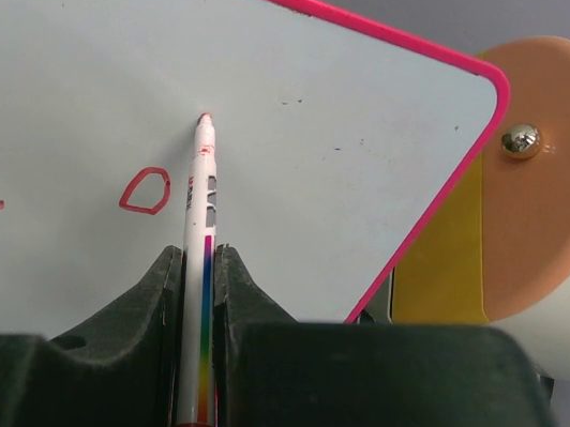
Tell me the distance from the viewpoint to the point at (360, 308). Roughly is fine. 31 centimetres
how far is it the point at (360, 13) to the point at (296, 78)
Roughly is fine. 38 centimetres
Depth-wise, how much farther is the point at (360, 13) than the point at (294, 105)? Roughly is fine. 32 centimetres
what's the real distance the point at (324, 48) to the point at (373, 94)
Roughly is fine. 3 centimetres
depth from camera for the point at (416, 265)
Roughly is fine. 37 centimetres
What's the spatial distance between the point at (294, 105) and the point at (360, 308)? Roughly is fine. 16 centimetres
What's the camera's distance to the point at (324, 48)? Roughly is fine. 19 centimetres
How far away from the viewer does the point at (296, 78) sit? Roughly is fine. 19 centimetres
